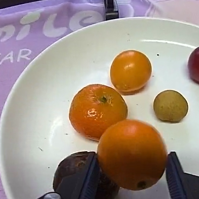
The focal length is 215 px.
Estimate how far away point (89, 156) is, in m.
0.11
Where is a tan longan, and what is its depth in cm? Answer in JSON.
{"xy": [170, 105], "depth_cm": 16.7}
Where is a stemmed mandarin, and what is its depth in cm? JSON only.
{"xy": [98, 111], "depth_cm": 14.7}
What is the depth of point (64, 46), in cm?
19.9
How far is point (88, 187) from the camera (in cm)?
9.2
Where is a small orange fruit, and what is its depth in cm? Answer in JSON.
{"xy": [130, 71], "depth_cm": 17.7}
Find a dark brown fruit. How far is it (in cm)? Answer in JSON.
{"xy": [69, 167], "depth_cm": 12.5}
